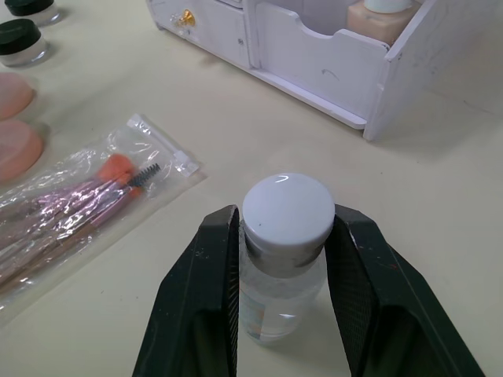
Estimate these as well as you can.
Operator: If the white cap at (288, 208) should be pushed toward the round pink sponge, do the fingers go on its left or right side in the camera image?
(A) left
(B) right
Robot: B
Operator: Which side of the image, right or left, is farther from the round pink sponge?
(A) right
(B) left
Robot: A
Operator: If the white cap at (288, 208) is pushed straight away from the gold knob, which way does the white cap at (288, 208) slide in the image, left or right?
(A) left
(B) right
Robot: B
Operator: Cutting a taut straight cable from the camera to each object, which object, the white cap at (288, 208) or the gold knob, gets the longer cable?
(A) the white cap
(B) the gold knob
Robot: B
